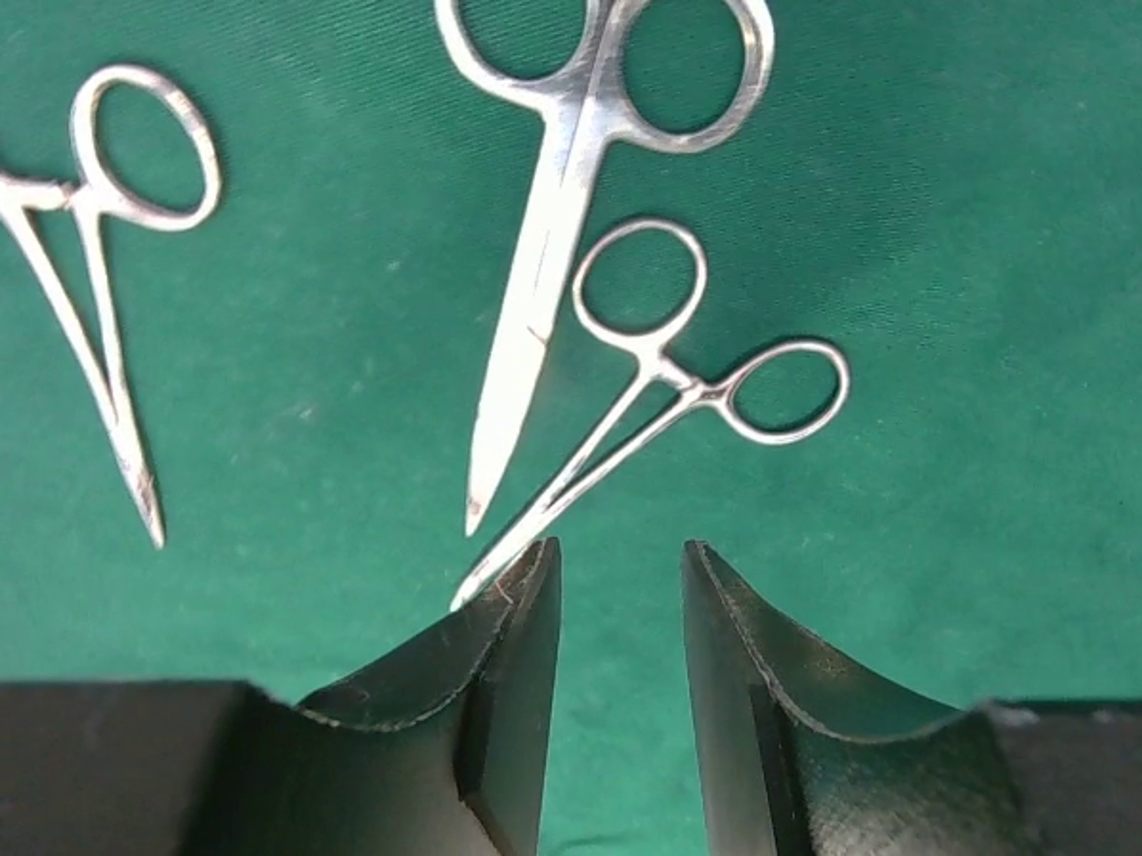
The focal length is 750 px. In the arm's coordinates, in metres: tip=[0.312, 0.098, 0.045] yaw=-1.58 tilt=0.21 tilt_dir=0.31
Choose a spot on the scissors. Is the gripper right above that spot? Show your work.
Scissors: at (100, 195)
Spot straight below the gripper: (630, 452)
Gap right in the picture ~ -0.099 m
Gap up in the picture ~ 0.061 m
Picture right, in the arm's axes = (cos(yaw), sin(yaw)) = (cos(-1.58), sin(-1.58)) = (-0.009, -1.000)
Picture up, in the arm's axes = (-sin(yaw), cos(yaw)) = (1.000, -0.009)
Move = gap right * picture right + gap up * picture up = -0.099 * (-0.009, -1.000) + 0.061 * (1.000, -0.009) = (0.062, 0.098) m
New position = tip + move = (0.312, 0.098) + (0.062, 0.098) = (0.374, 0.196) m
Length of the move = sqrt(0.062**2 + 0.098**2) = 0.116 m
Lined up (within 0.02 m)? 0.116 >= 0.02, so no
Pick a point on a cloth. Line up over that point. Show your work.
Cloth: at (969, 192)
Spot straight below the gripper: (630, 452)
Gap right in the picture ~ 0.060 m
Gap up in the picture ~ 0.064 m
Picture right, in the arm's axes = (cos(yaw), sin(yaw)) = (cos(-1.58), sin(-1.58)) = (-0.009, -1.000)
Picture up, in the arm's axes = (-sin(yaw), cos(yaw)) = (1.000, -0.009)
Move = gap right * picture right + gap up * picture up = 0.060 * (-0.009, -1.000) + 0.064 * (1.000, -0.009) = (0.063, -0.061) m
New position = tip + move = (0.312, 0.098) + (0.063, -0.061) = (0.375, 0.037) m
Length of the move = sqrt(0.063**2 + (-0.061)**2) = 0.088 m
Lined up before moving (within 0.02 m)? 0.088 >= 0.02, so no
